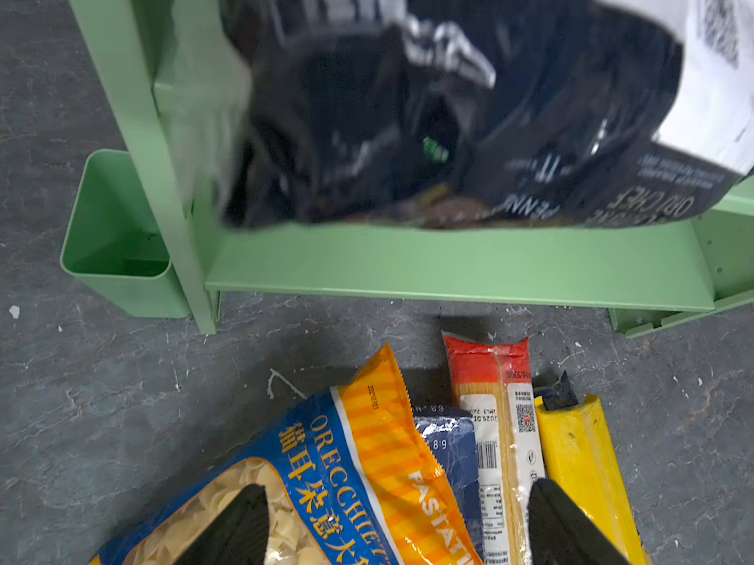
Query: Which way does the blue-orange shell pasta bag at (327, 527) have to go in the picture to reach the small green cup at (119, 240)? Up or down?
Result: Up.
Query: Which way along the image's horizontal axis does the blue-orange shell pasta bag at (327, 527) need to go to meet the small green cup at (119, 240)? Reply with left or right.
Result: Left.
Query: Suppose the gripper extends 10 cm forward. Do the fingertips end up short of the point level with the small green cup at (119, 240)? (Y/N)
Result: Y.
